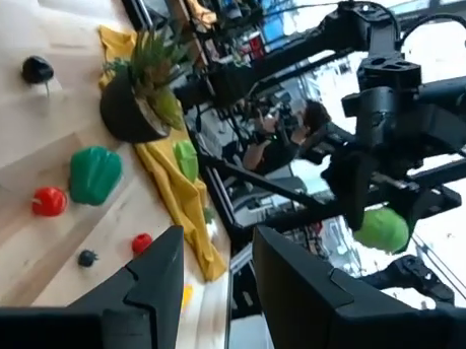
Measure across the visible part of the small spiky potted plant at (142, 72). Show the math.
Physical span ~ 13.2 cm
Opposite edges: (142, 142), (143, 31)
Span in pixels = sqrt((143 - 142)**2 + (142 - 31)**2) = 111 px
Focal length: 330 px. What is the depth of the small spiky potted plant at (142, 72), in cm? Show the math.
Distance = focal length * physical span / span in pixels = 330 * 13.2 / 111 = 39.2 cm
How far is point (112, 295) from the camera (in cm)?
6.2
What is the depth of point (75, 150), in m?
0.333
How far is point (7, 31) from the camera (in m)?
0.294
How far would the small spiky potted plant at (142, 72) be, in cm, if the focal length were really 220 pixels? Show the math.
Distance = focal length * physical span / span in pixels = 220 * 13.2 / 111 = 26.2 cm
